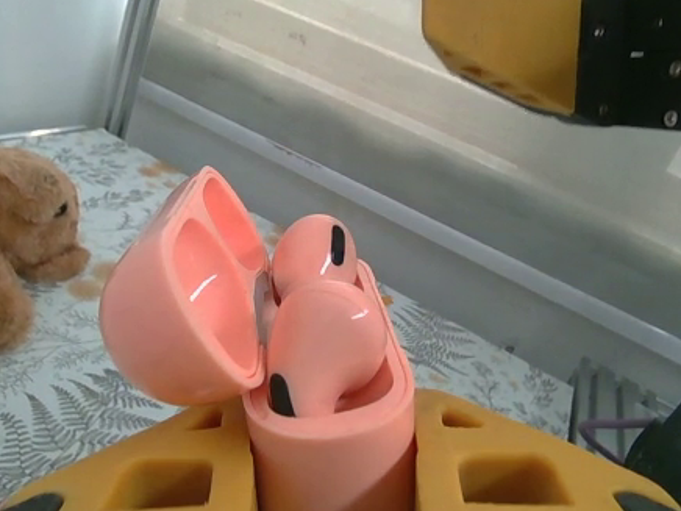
the salmon-pink plastic charging case at 180,305 / the earbud at 328,335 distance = 0.02 meters
